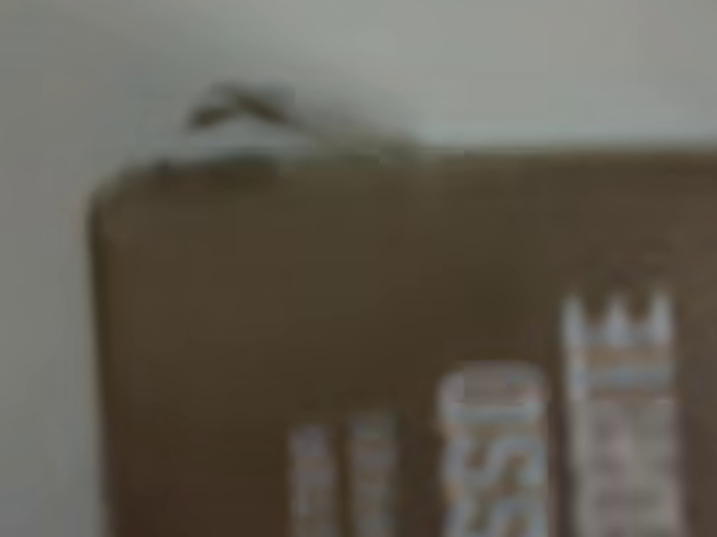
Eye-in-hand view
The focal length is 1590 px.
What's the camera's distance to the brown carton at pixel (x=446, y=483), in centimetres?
Depth: 8.2 cm.
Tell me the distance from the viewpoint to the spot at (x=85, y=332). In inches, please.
Roughly 6.3 in from the viewpoint.
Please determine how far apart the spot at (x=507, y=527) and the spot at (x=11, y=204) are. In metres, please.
Roughly 0.092 m in a straight line.
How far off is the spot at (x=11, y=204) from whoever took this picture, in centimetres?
16.1 cm.
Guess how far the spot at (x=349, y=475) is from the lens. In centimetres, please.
8.2 cm or so.
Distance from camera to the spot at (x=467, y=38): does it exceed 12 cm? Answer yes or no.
Yes
